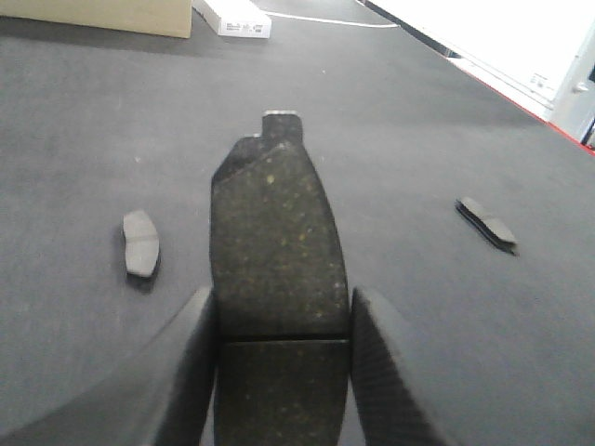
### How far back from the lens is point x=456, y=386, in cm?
It's 7.5cm away.

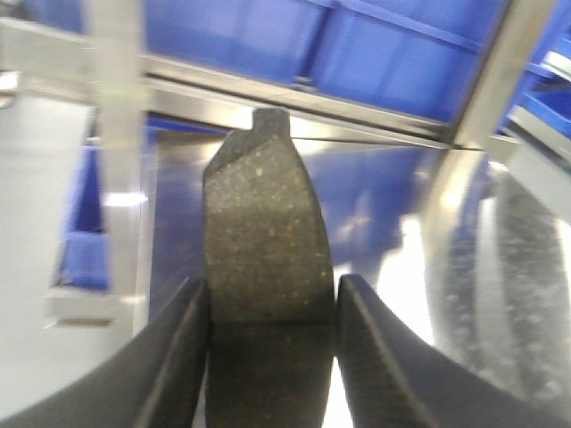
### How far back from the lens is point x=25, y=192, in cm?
It's 167.1cm away.

